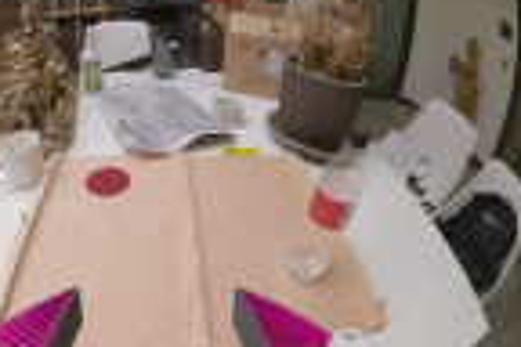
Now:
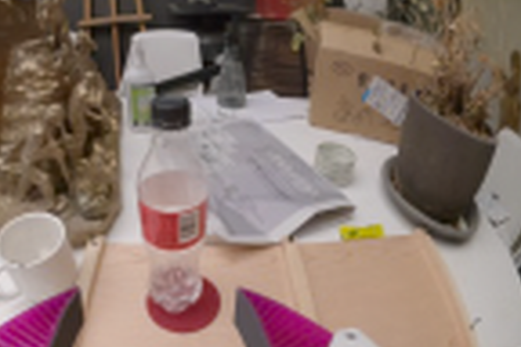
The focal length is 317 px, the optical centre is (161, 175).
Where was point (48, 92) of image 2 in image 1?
[29, 65]
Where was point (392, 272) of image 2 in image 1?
[259, 175]
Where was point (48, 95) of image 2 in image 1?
[29, 67]
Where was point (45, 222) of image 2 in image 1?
[27, 135]
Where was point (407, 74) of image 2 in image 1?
[299, 47]
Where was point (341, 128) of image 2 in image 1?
[248, 92]
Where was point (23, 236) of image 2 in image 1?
[12, 147]
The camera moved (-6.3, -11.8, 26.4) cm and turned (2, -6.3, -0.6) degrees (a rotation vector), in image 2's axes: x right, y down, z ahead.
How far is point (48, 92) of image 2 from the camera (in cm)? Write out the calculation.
Same point in image 1: (29, 65)
Lens distortion: too large to triangulate
Depth ≈ 50.9 cm
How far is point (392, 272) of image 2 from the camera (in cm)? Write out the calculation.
Same point in image 1: (259, 175)
Lens distortion: too large to triangulate
Depth ≈ 34.9 cm
